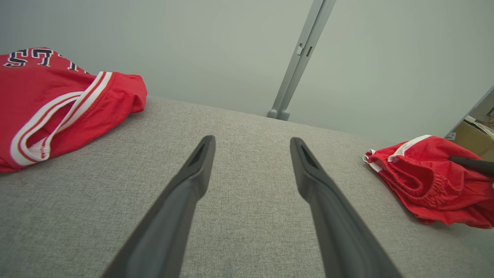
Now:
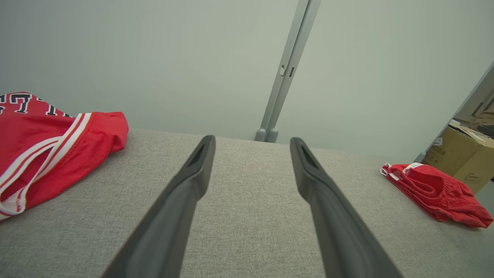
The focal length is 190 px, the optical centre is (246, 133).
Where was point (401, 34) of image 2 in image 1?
[427, 18]
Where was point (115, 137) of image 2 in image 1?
[135, 97]
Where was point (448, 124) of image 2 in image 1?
[464, 119]
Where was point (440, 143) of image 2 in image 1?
[453, 138]
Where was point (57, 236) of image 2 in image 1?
[80, 185]
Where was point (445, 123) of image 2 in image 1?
[460, 118]
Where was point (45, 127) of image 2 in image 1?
[67, 82]
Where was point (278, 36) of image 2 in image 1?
[298, 11]
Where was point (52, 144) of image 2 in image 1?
[75, 97]
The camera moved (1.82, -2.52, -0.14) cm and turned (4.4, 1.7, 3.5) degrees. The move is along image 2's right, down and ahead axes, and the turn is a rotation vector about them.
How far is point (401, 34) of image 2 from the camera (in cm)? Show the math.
Same point in image 1: (427, 18)
Lens distortion: too large to triangulate
Depth ≈ 63.6 cm
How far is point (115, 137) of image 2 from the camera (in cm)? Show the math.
Same point in image 1: (135, 97)
Lens distortion: small
Corrected for the turn = (135, 97) rotated by (-4.4, -1.7, -3.5) degrees = (127, 118)
Shift in y = 118 − 137 = -19 px
Pixels from centre = 118 − 133 = -15 px
Depth = (focal length × move down − pixels from centre × move ahead) ÷ shift = (190 × (-2.52) − (-15) × (-0.14)) ÷ (-19) = (-478.8 − 2.1) ÷ (-19) = -480.9 ÷ (-19) = 25.3 cm
